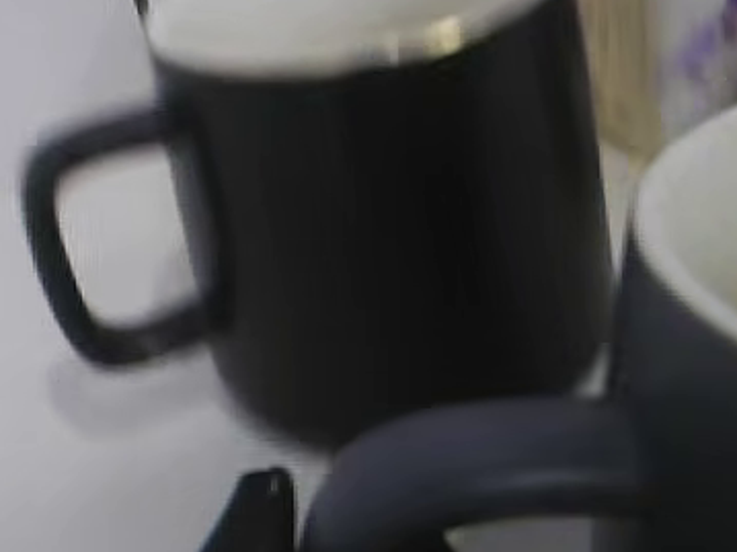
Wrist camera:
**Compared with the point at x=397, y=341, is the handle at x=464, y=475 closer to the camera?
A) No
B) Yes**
B

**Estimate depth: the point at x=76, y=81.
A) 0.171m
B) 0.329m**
B

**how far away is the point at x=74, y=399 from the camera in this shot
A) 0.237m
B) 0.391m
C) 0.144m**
A

